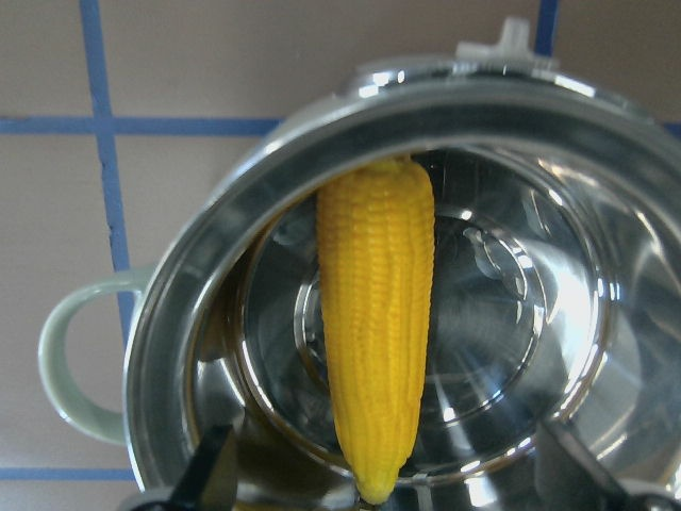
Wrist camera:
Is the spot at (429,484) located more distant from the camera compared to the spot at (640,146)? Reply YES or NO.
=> YES
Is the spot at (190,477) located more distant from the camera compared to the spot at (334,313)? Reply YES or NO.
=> NO
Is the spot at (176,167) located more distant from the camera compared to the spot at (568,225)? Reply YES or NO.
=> YES
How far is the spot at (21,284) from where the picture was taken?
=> 30.1 cm
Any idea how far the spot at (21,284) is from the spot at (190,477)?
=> 24.9 cm
